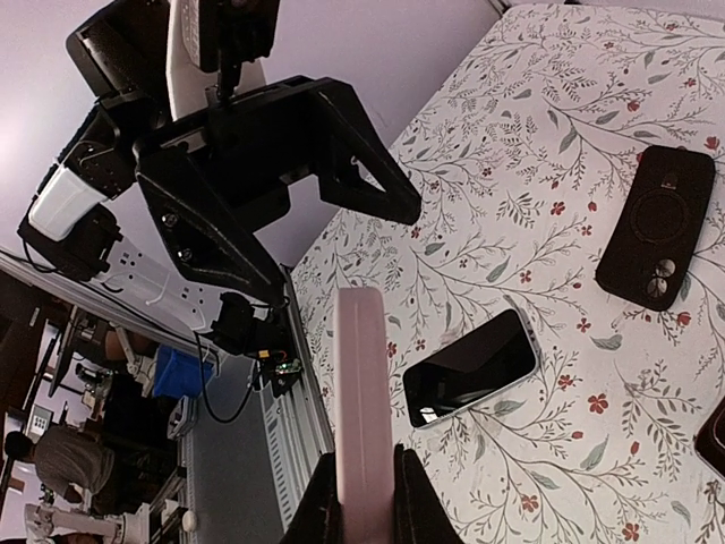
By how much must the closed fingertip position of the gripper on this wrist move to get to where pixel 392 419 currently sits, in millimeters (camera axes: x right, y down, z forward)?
(30, 113, 311)

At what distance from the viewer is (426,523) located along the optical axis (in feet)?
0.197

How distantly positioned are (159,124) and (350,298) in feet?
0.658

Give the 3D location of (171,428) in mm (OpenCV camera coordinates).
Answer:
(-513, 422, 883)

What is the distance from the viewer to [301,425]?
20.54 inches

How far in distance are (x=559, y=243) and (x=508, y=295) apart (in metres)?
0.072

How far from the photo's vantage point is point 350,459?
7.2 centimetres

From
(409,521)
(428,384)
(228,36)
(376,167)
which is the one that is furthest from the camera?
(428,384)

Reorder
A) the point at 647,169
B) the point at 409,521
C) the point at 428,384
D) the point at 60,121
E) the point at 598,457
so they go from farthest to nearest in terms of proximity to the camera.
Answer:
1. the point at 60,121
2. the point at 428,384
3. the point at 647,169
4. the point at 598,457
5. the point at 409,521

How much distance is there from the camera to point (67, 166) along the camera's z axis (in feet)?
0.809

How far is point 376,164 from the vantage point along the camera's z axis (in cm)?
15.8

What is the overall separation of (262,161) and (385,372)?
13.8cm

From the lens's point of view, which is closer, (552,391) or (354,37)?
(552,391)

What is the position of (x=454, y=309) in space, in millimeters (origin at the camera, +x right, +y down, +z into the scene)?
(98, 43, 409)

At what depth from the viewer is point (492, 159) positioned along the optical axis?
46.4 centimetres

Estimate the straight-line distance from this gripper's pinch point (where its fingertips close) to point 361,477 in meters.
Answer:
0.025

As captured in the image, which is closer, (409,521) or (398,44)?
(409,521)

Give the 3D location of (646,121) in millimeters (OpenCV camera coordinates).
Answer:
(287, -151, 301)

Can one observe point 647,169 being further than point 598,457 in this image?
Yes

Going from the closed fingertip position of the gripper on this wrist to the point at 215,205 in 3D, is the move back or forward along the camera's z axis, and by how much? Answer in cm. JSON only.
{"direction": "forward", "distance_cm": 4.0}

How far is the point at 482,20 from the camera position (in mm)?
656

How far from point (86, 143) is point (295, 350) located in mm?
465

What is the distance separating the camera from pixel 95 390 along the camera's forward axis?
297.7 centimetres

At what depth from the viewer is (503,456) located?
0.952ft

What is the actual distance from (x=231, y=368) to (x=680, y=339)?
0.802m

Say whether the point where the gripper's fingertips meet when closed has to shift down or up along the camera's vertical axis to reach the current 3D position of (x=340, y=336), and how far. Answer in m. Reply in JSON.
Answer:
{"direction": "up", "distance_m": 0.038}

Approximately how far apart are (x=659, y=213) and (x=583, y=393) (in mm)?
162
